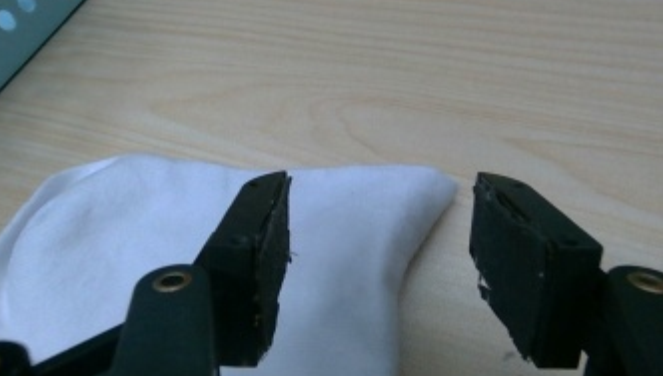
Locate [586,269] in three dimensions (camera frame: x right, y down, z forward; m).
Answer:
(0.040, 0.013, 0.067)

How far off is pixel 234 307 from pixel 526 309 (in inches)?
1.96

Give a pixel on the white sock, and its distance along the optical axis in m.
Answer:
(120, 259), 0.155 m

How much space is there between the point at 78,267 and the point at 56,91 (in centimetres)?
10.8

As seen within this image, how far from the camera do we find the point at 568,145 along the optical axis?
165 millimetres

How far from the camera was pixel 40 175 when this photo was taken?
0.609ft

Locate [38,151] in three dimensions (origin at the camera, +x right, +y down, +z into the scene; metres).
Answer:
(-0.129, -0.016, 0.193)

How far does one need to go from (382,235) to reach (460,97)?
7.7cm

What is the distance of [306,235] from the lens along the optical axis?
0.15 m

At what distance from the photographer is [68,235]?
0.16 meters

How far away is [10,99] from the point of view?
0.21m

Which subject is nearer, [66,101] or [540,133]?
[540,133]

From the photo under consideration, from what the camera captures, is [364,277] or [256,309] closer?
[256,309]

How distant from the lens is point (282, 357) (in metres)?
0.13

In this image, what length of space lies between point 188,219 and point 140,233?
0.02 metres

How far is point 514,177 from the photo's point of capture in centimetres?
16.0

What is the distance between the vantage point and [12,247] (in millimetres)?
162

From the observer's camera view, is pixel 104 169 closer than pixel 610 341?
No
